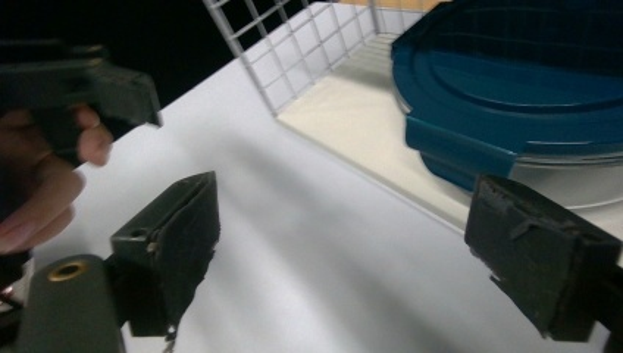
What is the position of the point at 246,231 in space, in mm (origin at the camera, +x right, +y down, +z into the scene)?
(-50, 43, 247)

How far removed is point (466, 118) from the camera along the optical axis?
0.137 m

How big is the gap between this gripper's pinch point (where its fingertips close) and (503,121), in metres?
0.078

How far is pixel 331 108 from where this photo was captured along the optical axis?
0.290 meters

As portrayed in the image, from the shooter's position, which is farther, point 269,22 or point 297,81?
point 269,22

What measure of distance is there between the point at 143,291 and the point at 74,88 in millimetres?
147

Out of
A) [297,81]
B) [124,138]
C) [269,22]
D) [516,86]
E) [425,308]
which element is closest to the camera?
[516,86]

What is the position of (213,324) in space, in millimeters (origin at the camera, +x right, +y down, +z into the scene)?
(-62, 95, 204)

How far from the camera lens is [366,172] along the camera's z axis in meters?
0.238

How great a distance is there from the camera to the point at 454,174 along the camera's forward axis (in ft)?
0.485

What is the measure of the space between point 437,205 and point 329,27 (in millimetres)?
330

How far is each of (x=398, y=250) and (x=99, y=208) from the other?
31.5cm

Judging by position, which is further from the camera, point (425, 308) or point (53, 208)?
point (53, 208)

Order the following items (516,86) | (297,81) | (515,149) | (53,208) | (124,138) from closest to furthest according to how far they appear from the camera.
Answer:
(515,149) → (516,86) → (53,208) → (297,81) → (124,138)

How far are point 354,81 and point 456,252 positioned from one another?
186 mm

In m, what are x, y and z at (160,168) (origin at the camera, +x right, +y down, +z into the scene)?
(-0.164, -0.008, 0.348)

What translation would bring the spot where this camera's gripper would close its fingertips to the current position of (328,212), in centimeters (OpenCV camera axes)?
(0.4, 2.0, 12.0)

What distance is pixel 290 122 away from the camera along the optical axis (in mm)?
299

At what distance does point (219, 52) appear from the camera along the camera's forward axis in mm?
619

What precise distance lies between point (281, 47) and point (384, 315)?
0.379 m

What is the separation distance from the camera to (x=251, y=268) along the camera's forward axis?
8.77 inches

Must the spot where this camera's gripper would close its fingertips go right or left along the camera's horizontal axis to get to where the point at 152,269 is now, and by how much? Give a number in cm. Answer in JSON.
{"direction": "left", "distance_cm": 4.0}

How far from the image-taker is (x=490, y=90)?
14.4cm

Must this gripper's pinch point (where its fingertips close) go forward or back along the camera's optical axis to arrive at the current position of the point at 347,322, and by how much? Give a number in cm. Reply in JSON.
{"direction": "forward", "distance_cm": 6.5}

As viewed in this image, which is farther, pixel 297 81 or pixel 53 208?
pixel 297 81

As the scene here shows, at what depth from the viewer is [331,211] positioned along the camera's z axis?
9.13 inches
